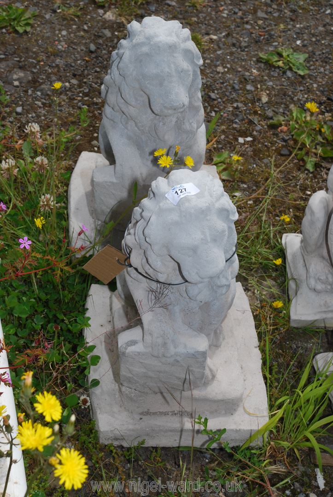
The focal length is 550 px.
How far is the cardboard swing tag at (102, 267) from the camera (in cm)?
212.7
